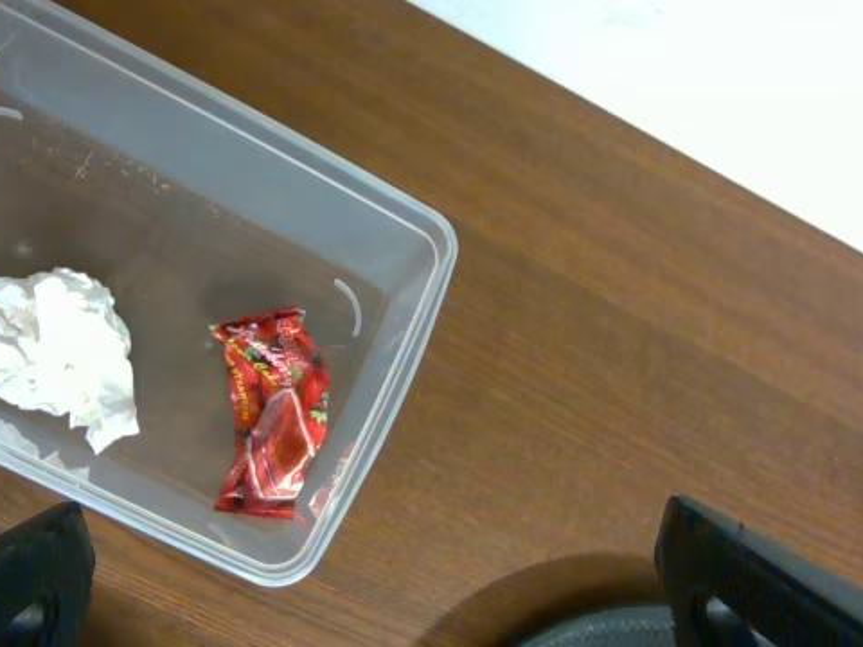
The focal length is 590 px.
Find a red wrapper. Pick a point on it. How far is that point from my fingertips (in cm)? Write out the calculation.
Where the fingertips would meet: pixel (374, 531), depth ≈ 9.5 cm
Red wrapper: pixel (279, 374), depth ≈ 32.1 cm
Ahead = object depth - fingertip depth = 32.1 - 9.5 = 22.6 cm
Right of the fingertips ≈ -5.5 cm
Down from the fingertips ≈ -0.7 cm
Total distance = sqrt(ahead^2 + right^2 + down^2) = sqrt(22.6^2 + (-5.5)^2 + (-0.7)^2) = 23.3 cm
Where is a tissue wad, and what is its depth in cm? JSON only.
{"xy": [51, 333], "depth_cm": 28.3}
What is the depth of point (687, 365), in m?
0.413
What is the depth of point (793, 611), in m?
0.066
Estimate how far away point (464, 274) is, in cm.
39.5
